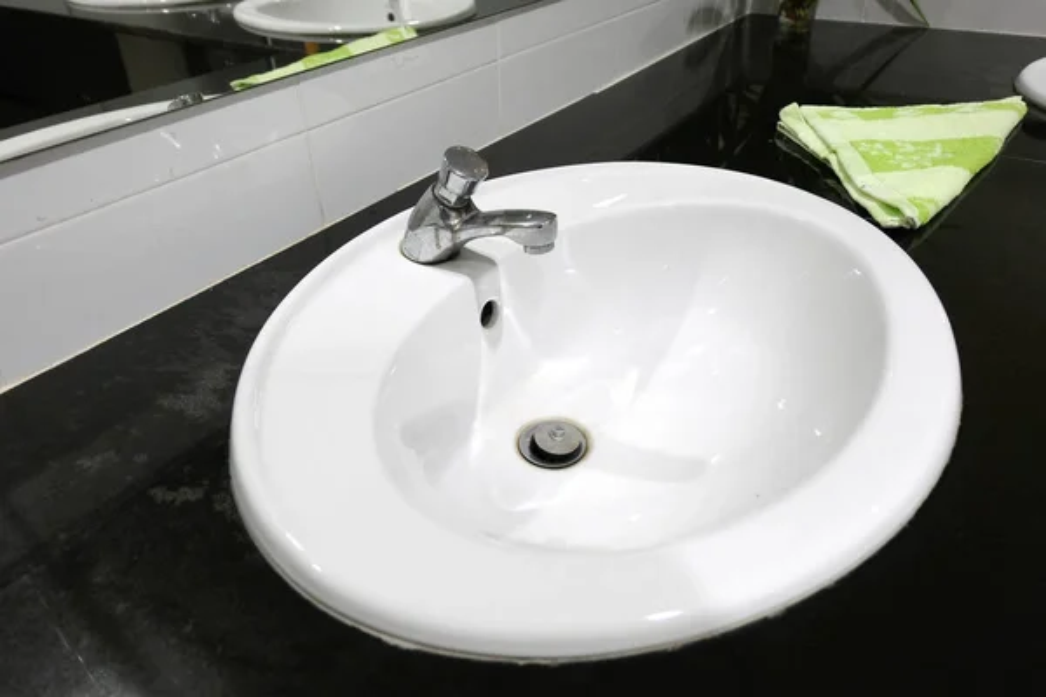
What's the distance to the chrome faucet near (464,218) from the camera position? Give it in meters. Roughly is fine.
0.74 meters
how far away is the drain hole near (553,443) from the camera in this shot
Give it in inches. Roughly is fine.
31 inches
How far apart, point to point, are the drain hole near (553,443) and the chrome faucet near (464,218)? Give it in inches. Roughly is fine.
7 inches
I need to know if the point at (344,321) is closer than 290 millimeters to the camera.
no
